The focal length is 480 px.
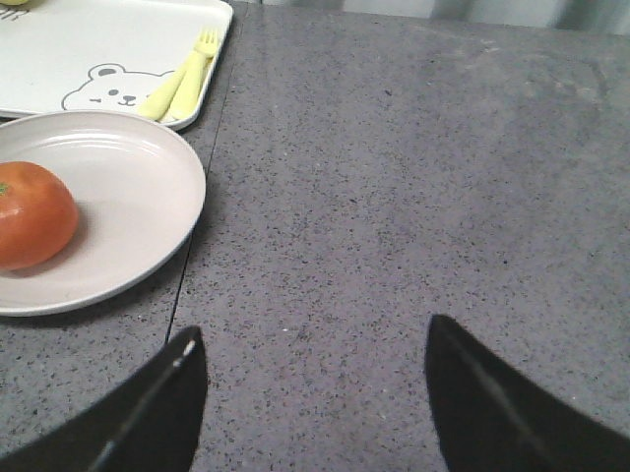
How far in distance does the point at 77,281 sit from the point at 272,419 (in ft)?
0.523

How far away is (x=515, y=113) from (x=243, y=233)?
1.073ft

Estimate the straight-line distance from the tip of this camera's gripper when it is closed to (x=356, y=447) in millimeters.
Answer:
177

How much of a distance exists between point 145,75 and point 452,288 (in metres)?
0.366

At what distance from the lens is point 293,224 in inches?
14.83

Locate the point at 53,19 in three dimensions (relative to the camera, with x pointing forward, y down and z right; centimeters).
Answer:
(55.5, -23.3, -29.3)

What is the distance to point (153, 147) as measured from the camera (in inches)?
16.03

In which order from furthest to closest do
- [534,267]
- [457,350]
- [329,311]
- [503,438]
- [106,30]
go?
[106,30] → [534,267] → [329,311] → [457,350] → [503,438]

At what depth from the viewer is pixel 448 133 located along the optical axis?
479 millimetres

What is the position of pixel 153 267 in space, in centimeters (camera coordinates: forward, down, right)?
(30.5, 2.7, -10.0)

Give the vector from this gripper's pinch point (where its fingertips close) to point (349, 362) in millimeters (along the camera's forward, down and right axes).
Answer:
(185, 54, 21)

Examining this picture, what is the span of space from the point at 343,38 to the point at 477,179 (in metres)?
0.268

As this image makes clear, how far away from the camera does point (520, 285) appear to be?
1.167 feet

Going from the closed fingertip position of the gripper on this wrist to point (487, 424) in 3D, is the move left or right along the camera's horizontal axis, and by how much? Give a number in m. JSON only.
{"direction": "right", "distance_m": 0.026}

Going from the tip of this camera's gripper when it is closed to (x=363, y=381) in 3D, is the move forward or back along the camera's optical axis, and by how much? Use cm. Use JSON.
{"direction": "forward", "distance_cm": 17.7}

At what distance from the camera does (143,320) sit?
0.310 meters

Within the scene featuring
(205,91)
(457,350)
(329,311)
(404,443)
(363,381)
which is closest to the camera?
(457,350)

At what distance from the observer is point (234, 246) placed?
0.358 meters

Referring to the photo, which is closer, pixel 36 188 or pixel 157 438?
pixel 157 438

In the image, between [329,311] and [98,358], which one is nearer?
[98,358]

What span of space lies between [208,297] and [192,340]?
228 mm

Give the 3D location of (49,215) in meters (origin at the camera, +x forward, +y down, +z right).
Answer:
(0.309, -0.006, -0.166)

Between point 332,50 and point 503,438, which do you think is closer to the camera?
point 503,438

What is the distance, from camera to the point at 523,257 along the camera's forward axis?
14.77 inches

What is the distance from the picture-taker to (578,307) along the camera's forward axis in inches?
13.66

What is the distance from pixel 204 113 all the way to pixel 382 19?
307 millimetres

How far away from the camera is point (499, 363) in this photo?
0.090 m
